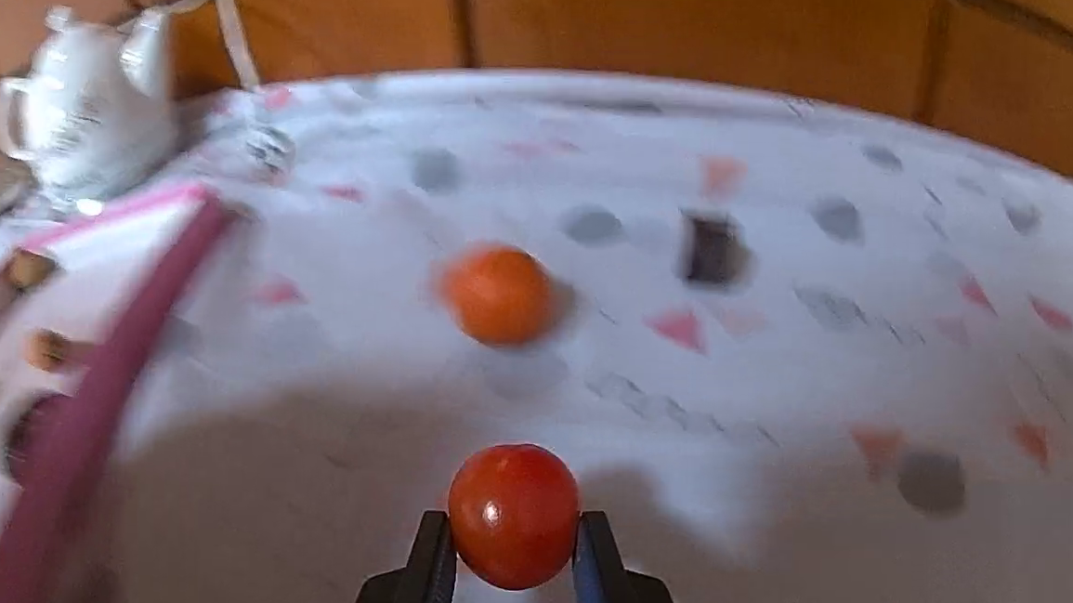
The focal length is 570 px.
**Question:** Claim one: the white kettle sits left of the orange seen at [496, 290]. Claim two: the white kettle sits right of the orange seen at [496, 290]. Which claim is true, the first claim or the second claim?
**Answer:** the first claim

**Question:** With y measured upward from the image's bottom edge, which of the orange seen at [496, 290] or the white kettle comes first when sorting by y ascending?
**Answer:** the orange

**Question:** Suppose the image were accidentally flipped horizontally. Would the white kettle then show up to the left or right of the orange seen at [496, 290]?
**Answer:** right

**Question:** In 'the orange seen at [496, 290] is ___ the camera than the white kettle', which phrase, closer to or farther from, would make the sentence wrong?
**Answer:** farther from

